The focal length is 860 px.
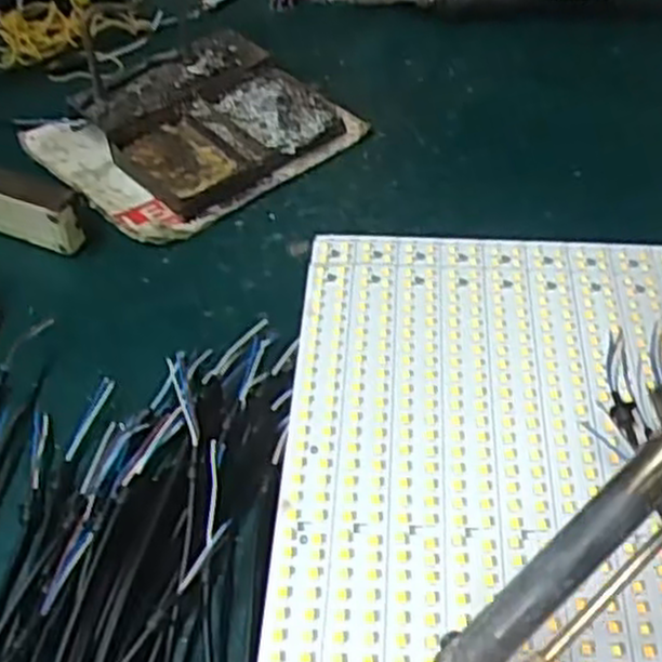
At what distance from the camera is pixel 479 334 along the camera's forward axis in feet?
1.085

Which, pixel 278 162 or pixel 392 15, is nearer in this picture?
pixel 278 162

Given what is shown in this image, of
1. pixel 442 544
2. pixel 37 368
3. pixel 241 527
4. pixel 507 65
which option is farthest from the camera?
pixel 507 65

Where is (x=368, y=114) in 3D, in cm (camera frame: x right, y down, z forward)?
(2.1, -12.2, 48.5)

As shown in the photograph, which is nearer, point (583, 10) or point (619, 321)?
point (619, 321)

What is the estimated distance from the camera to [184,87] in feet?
1.539

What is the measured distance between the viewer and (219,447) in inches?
12.26

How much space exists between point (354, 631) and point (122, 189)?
0.274 metres

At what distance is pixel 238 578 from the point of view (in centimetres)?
30.5

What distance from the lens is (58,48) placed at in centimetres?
52.6

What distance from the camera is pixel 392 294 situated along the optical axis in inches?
13.62

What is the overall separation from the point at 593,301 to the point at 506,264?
3.9cm

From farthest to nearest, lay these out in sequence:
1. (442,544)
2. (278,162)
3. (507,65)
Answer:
(507,65) → (278,162) → (442,544)

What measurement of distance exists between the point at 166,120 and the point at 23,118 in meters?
0.081

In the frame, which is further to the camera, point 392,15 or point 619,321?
point 392,15

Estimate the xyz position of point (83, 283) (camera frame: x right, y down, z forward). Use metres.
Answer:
(-0.117, -0.022, 0.412)

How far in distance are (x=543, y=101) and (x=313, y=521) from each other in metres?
0.344

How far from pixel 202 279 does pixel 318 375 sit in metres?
0.109

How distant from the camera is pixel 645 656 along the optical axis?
0.242m

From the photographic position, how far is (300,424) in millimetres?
304

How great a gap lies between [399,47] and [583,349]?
0.282 m

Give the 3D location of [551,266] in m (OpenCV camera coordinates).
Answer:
(0.092, -0.027, 0.356)

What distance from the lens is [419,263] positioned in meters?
0.358
